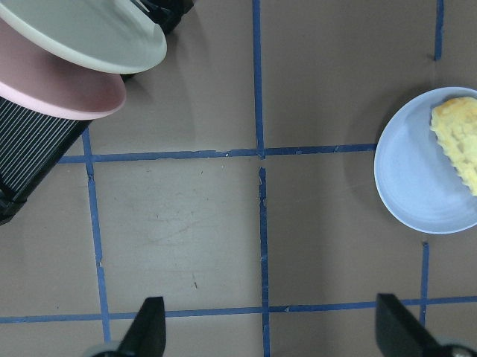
left/right distance from the fingertips to the plate @ x=417, y=179
A. left 23.5 centimetres
B. right 23.5 centimetres
Answer:
B
wrist cam says up or down from the gripper axis for the plate @ x=417, y=179?
A. up
B. down
Answer:
A
How far past the fingertips, in the pointing direction, is the plate @ x=417, y=179?
A. 33.6 centimetres
B. 10.5 centimetres
C. 18.8 centimetres
D. 60.2 centimetres
Answer:
A
